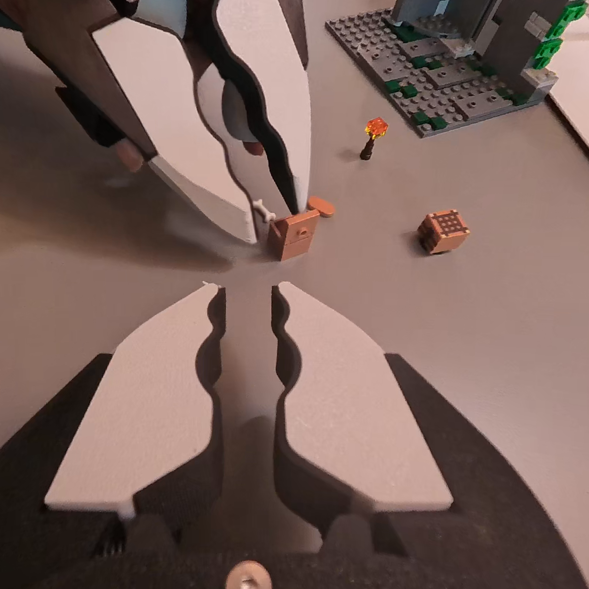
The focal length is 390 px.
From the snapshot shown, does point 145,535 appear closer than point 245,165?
Yes

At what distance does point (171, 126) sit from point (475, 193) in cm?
17.9

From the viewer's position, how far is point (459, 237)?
0.674ft

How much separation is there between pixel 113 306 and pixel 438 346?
0.153 meters

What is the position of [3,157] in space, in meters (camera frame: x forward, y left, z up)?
(0.206, 0.165, 0.077)

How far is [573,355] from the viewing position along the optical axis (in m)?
0.198

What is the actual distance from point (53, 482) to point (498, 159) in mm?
280

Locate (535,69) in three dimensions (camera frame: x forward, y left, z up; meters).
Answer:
(0.280, -0.152, 0.143)

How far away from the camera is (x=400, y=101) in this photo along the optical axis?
0.884 feet

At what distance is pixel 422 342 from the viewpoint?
7.46 inches

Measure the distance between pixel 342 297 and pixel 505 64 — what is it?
0.697ft

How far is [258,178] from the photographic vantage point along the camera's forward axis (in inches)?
8.87

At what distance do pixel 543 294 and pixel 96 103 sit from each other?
0.716ft

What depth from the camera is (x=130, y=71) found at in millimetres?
130

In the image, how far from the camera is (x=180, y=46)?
5.37 inches

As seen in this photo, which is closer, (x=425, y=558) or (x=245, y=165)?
(x=425, y=558)

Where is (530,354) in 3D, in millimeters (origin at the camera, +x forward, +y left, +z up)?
(195, -107, -29)

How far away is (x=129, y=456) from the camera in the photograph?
0.215ft

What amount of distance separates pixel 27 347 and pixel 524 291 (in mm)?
239

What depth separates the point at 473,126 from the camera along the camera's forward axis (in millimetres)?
272
